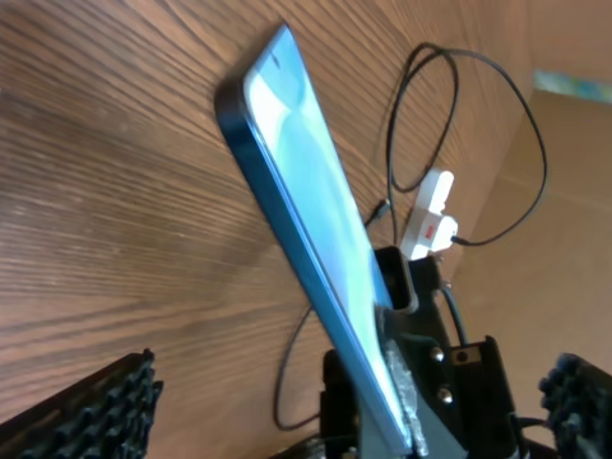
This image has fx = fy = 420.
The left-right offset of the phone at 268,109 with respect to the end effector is 1.5 cm left.
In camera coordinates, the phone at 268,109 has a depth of 9.5 cm.
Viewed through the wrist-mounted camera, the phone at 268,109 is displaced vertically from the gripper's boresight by 5.5 cm up.
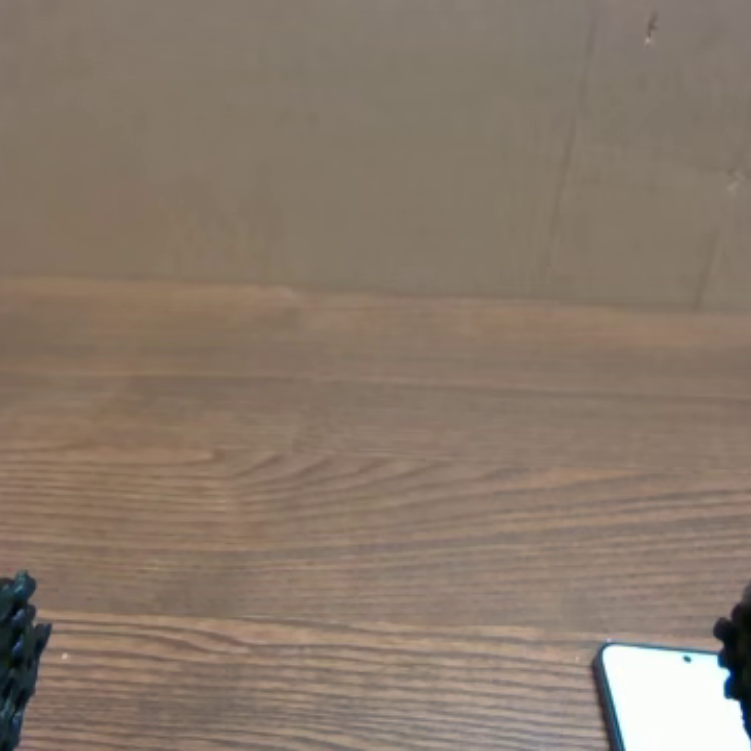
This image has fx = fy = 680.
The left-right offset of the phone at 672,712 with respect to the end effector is 12.5 cm right.
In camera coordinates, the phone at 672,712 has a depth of 26.8 cm.
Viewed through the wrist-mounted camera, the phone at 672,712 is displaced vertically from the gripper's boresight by 16.6 cm down.
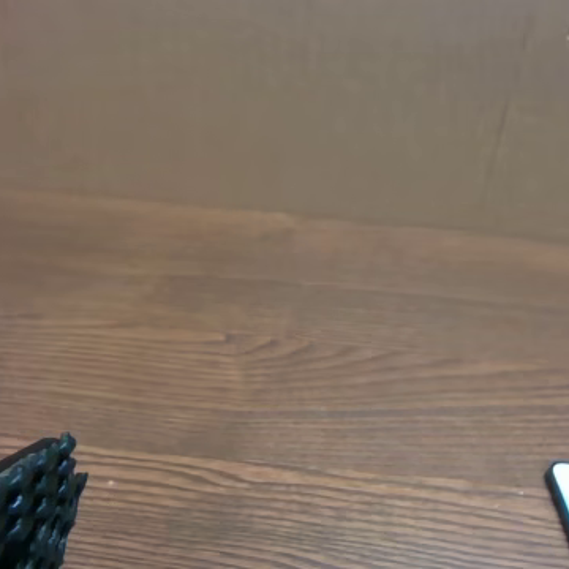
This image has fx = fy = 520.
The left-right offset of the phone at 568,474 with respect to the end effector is 14.8 cm right.
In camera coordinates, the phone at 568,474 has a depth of 30.6 cm.
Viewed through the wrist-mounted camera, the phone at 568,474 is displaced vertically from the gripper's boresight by 16.4 cm down.
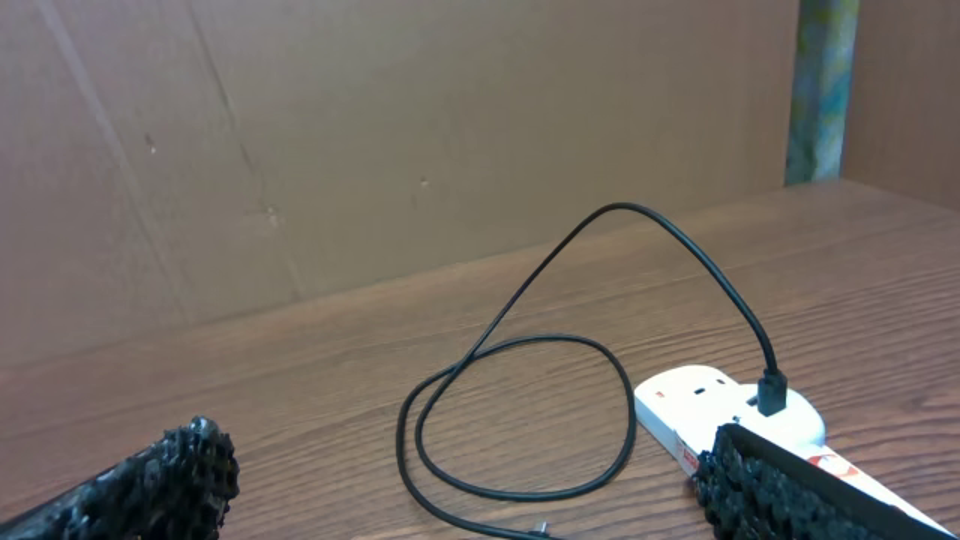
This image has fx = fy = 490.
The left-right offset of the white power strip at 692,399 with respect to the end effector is 13.8 cm right.
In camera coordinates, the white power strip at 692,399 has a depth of 31.1 cm.
